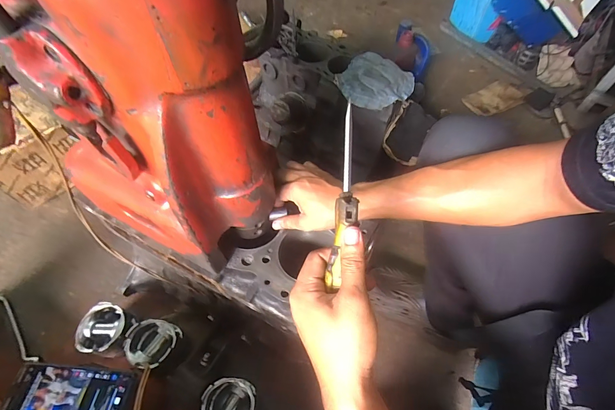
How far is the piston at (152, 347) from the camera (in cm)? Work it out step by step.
Edge pixels: (125, 337), (182, 337)
Actual size across the view ≈ 11.7 cm
Apparent size = 182 - 125 = 57 px
Focal length ≈ 310 px
Depth = focal length × actual size / apparent size = 310 × 11.7 / 57 = 63.6 cm
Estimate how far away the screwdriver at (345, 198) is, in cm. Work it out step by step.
Edge pixels: (351, 103), (327, 288)
Actual size across the view ≈ 16.3 cm
Apparent size = √((351 - 327)² + (288 - 103)²) = 187 px
Depth = focal length × actual size / apparent size = 310 × 16.3 / 187 = 27.0 cm
